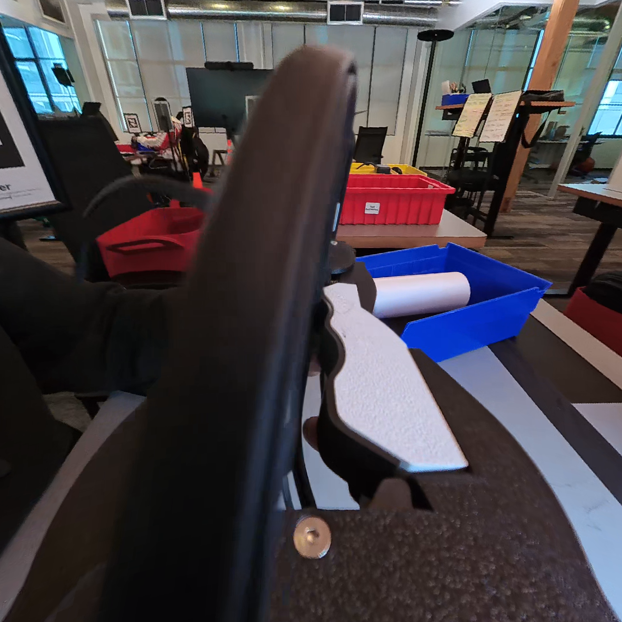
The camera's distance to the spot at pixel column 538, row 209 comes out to 4402 millimeters.
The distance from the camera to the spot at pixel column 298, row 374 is 61 millimeters.
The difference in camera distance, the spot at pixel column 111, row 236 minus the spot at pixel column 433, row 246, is 322 millimeters.
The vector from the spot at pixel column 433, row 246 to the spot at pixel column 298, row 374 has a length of 632 millimeters.
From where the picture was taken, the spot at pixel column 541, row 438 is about 360 millimeters away.
